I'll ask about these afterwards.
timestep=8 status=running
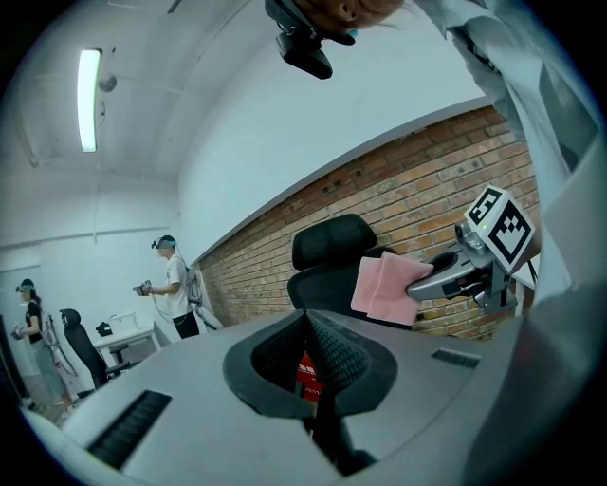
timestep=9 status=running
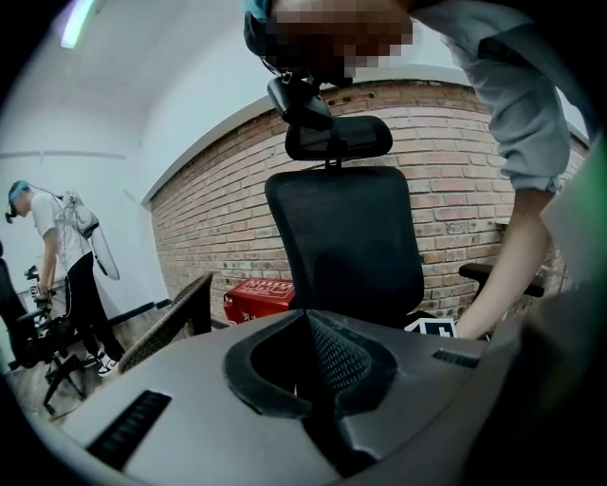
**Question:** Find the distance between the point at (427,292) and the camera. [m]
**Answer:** 0.48 meters

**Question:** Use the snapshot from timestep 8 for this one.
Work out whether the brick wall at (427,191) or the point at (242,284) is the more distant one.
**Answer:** the point at (242,284)

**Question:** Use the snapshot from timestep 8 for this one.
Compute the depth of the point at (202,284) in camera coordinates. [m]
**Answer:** 1.95 meters

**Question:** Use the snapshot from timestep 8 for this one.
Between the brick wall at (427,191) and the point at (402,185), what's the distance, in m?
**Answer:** 0.11 meters

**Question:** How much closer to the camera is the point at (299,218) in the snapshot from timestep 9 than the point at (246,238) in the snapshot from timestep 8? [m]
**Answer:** 0.75 meters

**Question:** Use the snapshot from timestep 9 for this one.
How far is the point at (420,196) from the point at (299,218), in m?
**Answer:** 0.49 meters

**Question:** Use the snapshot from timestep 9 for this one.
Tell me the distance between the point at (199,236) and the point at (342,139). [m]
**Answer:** 1.08 meters

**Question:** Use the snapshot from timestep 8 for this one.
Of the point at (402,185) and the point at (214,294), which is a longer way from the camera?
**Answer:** the point at (214,294)

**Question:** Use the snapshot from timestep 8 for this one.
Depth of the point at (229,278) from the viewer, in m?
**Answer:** 1.43 meters

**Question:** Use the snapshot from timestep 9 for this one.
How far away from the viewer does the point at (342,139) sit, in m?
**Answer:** 0.39 meters

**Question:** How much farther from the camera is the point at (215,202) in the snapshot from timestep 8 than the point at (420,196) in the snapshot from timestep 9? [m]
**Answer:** 0.71 meters

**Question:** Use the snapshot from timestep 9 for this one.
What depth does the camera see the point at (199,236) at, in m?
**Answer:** 0.93 meters

